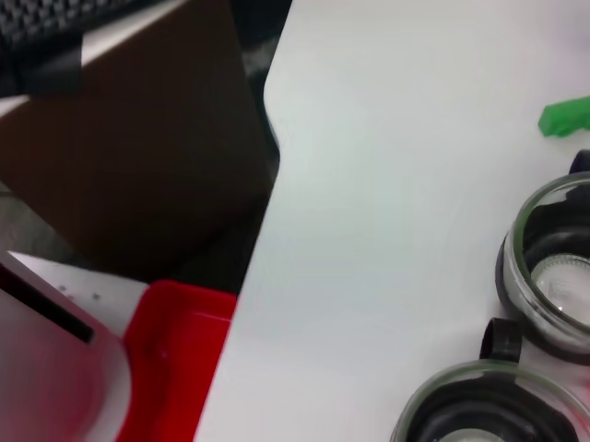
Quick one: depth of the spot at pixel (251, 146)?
97.6 centimetres.
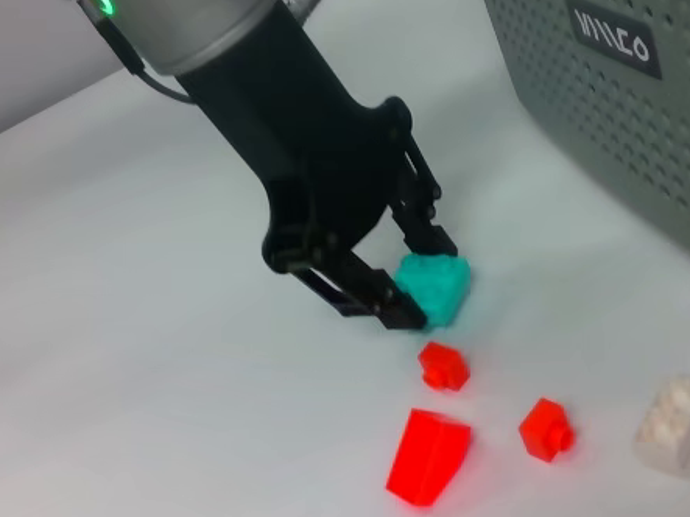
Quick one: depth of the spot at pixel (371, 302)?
37.9 centimetres.
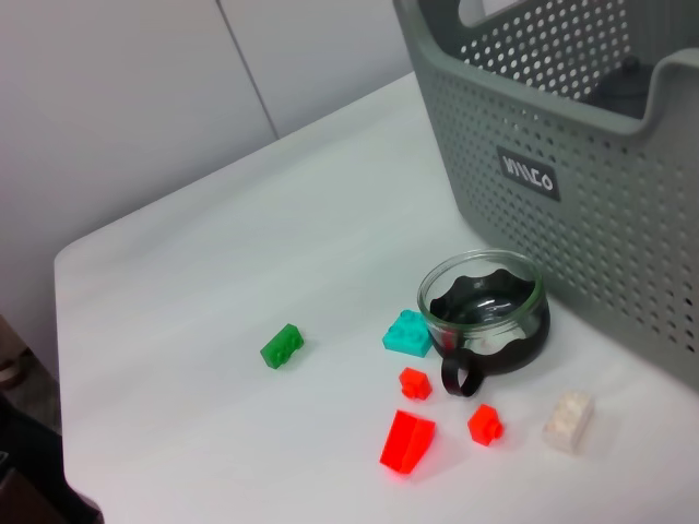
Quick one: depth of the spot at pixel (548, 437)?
35.3 centimetres.
